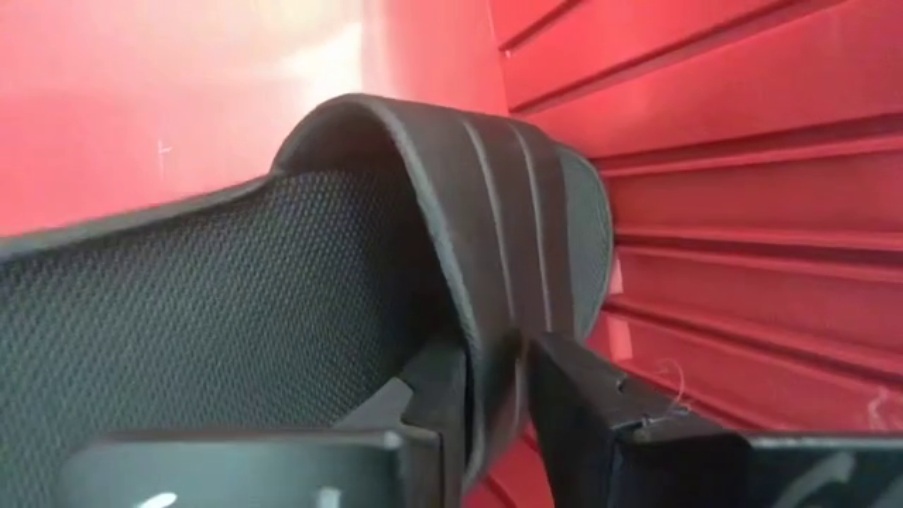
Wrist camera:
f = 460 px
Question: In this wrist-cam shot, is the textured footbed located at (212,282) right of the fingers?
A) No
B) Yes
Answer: A

